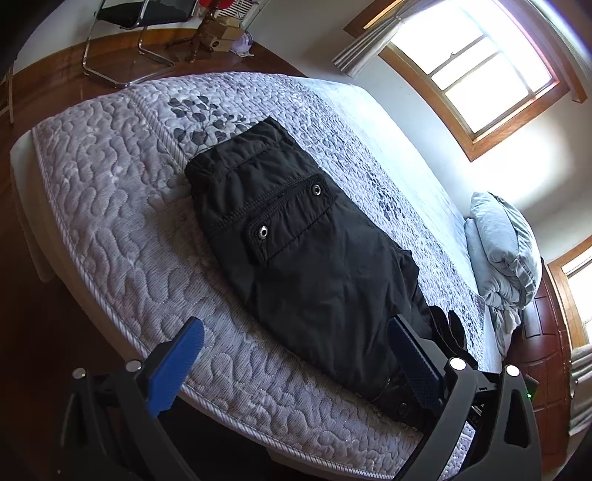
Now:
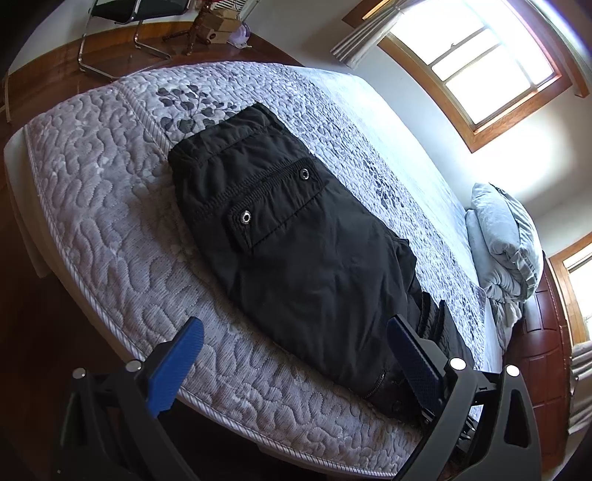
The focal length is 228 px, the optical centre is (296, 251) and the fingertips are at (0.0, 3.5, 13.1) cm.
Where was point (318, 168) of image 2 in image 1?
[329, 184]
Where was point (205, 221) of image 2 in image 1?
[224, 235]
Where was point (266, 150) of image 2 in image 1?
[279, 165]
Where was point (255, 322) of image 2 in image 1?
[270, 330]
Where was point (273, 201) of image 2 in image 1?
[288, 216]
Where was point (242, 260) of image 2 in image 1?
[258, 272]
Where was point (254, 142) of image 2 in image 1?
[267, 157]
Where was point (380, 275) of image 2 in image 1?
[385, 285]
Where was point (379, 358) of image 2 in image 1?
[385, 363]
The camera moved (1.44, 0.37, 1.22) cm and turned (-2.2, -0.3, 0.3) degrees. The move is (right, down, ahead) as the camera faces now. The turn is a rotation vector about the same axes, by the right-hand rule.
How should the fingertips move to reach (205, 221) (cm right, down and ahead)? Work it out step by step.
Match in image 1: (224, 235)
Lens distortion: too large to triangulate
Depth by eye: about 17.7 cm
Right of the camera: about -7.5 cm
Down from the camera: about -2.5 cm
Offset = (right, down, depth) - fingertips = (-7.5, -2.5, 17.7) - (0.0, 3.5, 13.1) = (-7.5, -6.0, 4.6) cm
Between the fingers? no
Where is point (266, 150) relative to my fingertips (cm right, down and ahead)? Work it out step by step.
Match in image 1: (279, 165)
Lens distortion: too large to triangulate
Depth by eye: about 22.7 cm
Right of the camera: about -3.2 cm
Down from the camera: about -10.9 cm
Offset = (right, down, depth) - fingertips = (-3.2, -10.9, 22.7) - (0.0, 3.5, 13.1) = (-3.2, -14.4, 9.6) cm
Between the fingers? no
